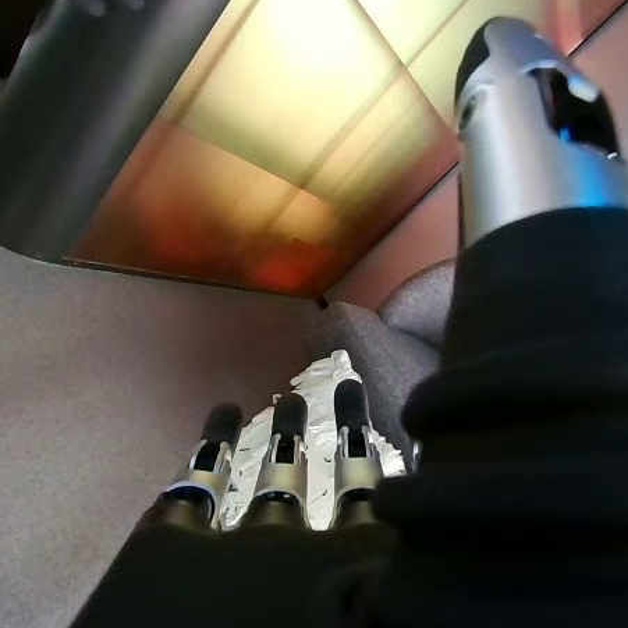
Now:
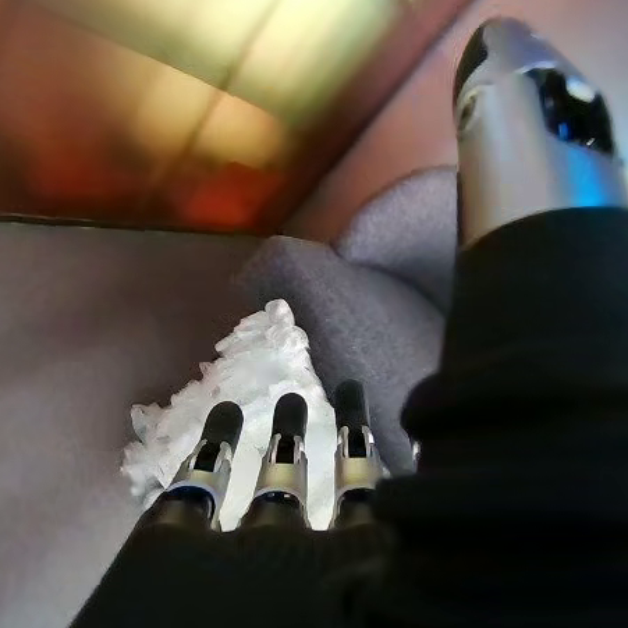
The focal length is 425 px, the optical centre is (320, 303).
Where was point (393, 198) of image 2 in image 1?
[429, 279]
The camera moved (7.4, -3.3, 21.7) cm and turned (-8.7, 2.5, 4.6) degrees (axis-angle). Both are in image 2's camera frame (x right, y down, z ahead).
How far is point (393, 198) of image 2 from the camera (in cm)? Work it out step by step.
In image 1: (429, 279)
Lens distortion: small
Corrected for the turn = (429, 279) rotated by (8.7, -2.5, -4.6) degrees = (407, 206)
Shift in x = 407 - 393 = 14 px
Pixels from centre = 407 - 320 = 87 px
Depth = (focal length · move right - pixels from centre · move ahead) / shift = (425 · 7.4 - 87 · 21.7) / 14 = (3145 - 1887.9) / 14 = 1257.1 / 14 = 89.8 cm
